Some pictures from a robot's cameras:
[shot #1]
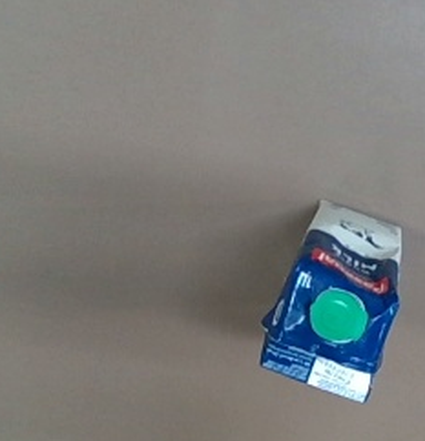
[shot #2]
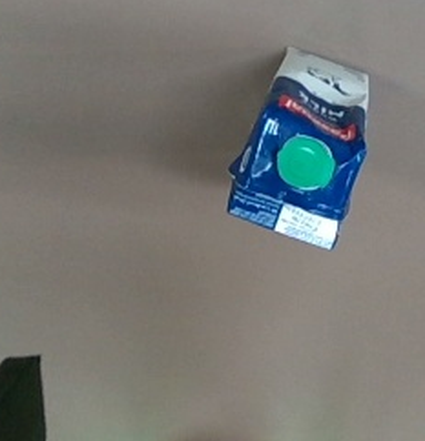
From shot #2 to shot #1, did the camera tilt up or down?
up
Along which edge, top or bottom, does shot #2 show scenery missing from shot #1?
bottom
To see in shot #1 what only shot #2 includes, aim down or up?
down
